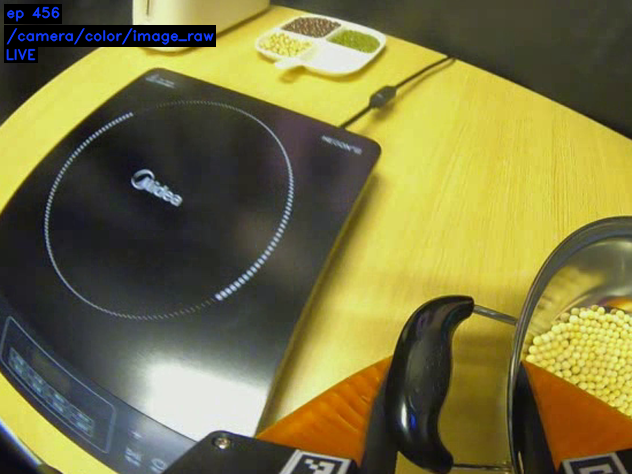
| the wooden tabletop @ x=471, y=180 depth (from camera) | 0.337 metres |
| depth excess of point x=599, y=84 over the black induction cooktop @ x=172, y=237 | 0.137 metres |
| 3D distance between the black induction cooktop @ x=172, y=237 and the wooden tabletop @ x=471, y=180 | 0.279 metres |
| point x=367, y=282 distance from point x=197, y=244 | 0.128 metres |
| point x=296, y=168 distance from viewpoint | 0.266 metres |
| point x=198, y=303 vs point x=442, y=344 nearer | point x=442, y=344 |
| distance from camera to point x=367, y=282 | 0.273 metres |
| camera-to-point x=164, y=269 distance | 0.217 metres |
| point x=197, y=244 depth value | 0.228 metres |
